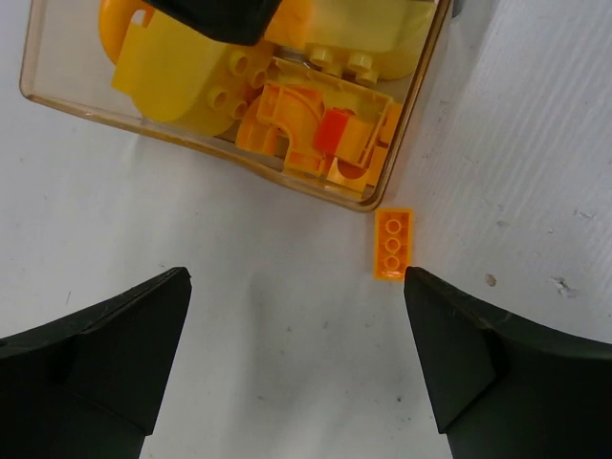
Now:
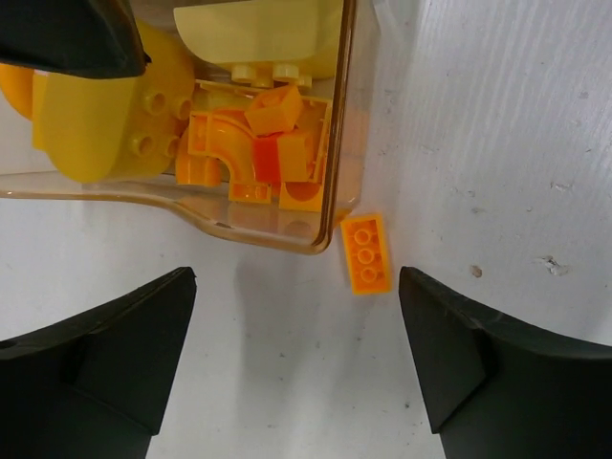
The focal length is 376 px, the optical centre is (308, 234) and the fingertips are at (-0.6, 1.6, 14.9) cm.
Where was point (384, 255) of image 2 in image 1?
[409, 248]
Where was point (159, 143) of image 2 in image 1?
[229, 103]
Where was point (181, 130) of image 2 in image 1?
[251, 96]
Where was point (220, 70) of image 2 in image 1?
[293, 54]
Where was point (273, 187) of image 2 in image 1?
[326, 161]
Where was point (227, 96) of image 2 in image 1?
[297, 76]
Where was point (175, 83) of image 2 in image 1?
[256, 54]
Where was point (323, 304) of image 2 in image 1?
[341, 286]
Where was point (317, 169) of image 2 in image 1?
[366, 156]
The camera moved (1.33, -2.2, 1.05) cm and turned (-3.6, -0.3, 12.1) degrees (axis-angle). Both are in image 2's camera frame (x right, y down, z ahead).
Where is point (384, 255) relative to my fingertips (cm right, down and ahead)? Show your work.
Same point in image 1: (409, 248)
Lens distortion: small
Corrected for the turn = (409, 248) rotated by (3.6, 0.3, -12.1) degrees = (409, 203)
Shift in y = 203 − 255 = -52 px
Pixels from centre = 203 − 234 = -31 px
Depth = (focal length × move down − pixels from centre × move ahead) ÷ shift = (376 × (-2.2) − (-31) × 1.05) ÷ (-52) = (-827.2 − (-32.55)) ÷ (-52) = -794.65 ÷ (-52) = 15.3 cm
Right of the camera = (x − centre x) × depth ÷ focal length = (384 − 308) × 15.3 ÷ 376 = 3.1 cm
Down from the camera = (y − centre y) × depth ÷ focal length = (255 − 234) × 15.3 ÷ 376 = 0.9 cm
From the fingertips = (right, down, depth) − fingertips = (3.1, 0.9, 15.3) − (-0.6, 1.6, 14.9) = (3.7, -0.7, 0.4) cm
Between the fingers? maybe
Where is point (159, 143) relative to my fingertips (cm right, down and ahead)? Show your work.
Same point in image 1: (229, 103)
Lens distortion: small
Corrected for the turn = (229, 103) rotated by (3.6, 0.3, -12.1) degrees = (201, 96)
Shift in y = 96 − 143 = -47 px
Pixels from centre = 96 − 234 = -138 px
Depth = (focal length × move down − pixels from centre × move ahead) ÷ shift = (376 × (-2.2) − (-138) × 1.05) ÷ (-47) = (-827.2 − (-144.9)) ÷ (-47) = -682.3 ÷ (-47) = 14.5 cm
Right of the camera = (x − centre x) × depth ÷ focal length = (159 − 308) × 14.5 ÷ 376 = -5.7 cm
Down from the camera = (y − centre y) × depth ÷ focal length = (143 − 234) × 14.5 ÷ 376 = -3.5 cm
From the fingertips = (right, down, depth) − fingertips = (-5.7, -3.5, 14.5) − (-0.6, 1.6, 14.9) = (-5.1, -5.1, -0.4) cm
Between the fingers? no
